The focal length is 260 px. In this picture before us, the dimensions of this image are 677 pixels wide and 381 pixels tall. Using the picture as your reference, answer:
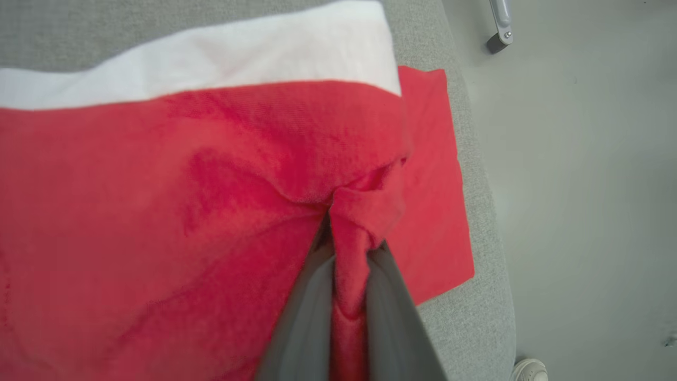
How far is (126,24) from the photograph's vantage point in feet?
0.446

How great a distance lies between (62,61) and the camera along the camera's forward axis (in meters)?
0.126

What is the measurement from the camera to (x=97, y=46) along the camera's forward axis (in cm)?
13.1

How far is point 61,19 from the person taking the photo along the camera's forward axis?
0.418 feet
